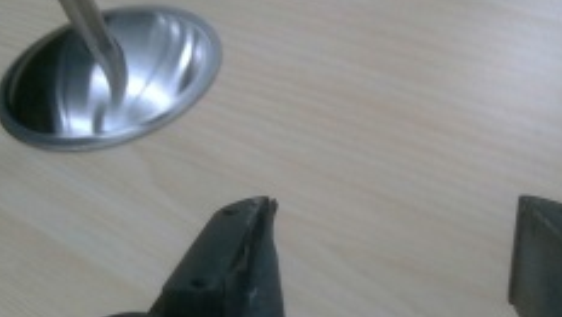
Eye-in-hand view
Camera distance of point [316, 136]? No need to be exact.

approx. 12 in

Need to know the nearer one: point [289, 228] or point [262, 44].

point [289, 228]

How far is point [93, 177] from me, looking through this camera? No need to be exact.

approx. 12 in

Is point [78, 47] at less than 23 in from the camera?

yes

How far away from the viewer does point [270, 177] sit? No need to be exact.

approx. 11 in

